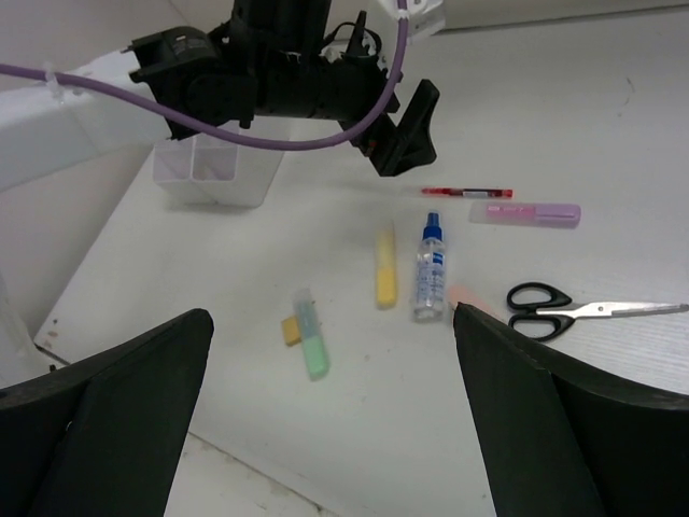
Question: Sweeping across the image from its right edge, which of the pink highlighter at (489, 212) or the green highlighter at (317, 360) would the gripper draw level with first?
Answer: the pink highlighter

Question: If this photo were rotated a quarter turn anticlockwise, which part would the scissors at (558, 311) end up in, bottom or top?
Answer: top

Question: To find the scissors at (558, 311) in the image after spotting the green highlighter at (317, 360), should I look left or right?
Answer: right

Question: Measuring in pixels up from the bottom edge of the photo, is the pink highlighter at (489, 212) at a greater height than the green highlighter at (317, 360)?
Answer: yes

